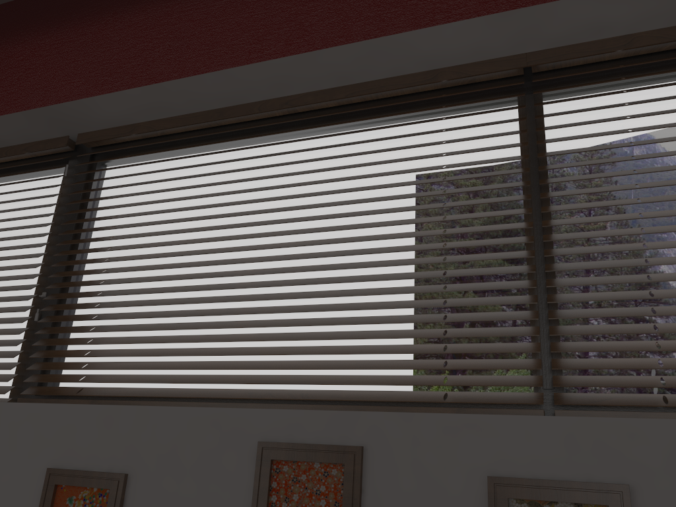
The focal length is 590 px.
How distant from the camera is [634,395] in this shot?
1.15m

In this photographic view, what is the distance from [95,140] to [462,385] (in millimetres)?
1409

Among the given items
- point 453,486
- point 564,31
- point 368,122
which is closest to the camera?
point 453,486

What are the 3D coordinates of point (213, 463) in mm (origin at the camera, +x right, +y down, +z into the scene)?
(-233, 393, 1095)

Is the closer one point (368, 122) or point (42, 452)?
point (42, 452)

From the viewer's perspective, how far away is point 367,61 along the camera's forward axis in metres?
1.52

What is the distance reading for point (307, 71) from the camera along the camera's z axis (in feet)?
5.17

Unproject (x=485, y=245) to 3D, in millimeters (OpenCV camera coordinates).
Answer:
(336, -19, 1332)

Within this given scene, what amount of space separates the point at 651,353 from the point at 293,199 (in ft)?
3.16

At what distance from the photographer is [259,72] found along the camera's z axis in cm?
159

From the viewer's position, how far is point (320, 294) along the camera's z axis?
145 centimetres

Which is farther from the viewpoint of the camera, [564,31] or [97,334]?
[97,334]

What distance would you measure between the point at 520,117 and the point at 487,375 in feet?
2.15

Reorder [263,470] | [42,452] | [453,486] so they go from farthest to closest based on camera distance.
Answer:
[42,452], [263,470], [453,486]

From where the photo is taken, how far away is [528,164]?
4.68ft

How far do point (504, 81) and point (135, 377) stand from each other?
1243mm

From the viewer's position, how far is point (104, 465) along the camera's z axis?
1.18m

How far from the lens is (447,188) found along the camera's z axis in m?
1.50

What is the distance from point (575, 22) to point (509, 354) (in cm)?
78

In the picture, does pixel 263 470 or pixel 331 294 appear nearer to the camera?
pixel 263 470

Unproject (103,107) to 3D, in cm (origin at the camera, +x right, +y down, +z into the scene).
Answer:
(-72, -45, 180)

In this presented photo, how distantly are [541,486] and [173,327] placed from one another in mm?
1025

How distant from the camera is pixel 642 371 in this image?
3.93 ft
